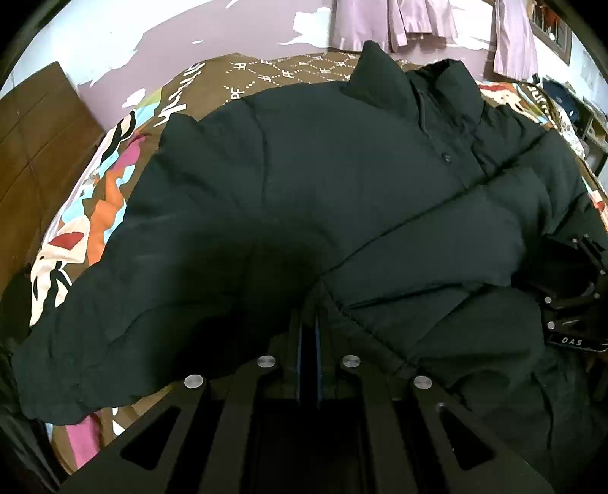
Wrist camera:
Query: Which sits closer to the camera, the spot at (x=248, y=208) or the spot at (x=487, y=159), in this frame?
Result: The spot at (x=248, y=208)
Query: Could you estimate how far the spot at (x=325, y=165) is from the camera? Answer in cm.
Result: About 16.1cm
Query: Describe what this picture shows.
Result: A dark jacket lies spread over a colorful patterned cover in a room with a patchy painted wall, with black gripper fingers in the foreground.
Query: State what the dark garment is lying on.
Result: It is lying on a colorful patterned cover.
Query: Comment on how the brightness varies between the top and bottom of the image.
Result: The top is brightly lit, while the bottom is much darker.
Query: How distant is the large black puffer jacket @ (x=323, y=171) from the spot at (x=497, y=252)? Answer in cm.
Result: About 14.6cm
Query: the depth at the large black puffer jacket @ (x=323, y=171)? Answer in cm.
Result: About 15.9cm
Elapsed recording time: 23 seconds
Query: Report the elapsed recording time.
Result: 23 seconds
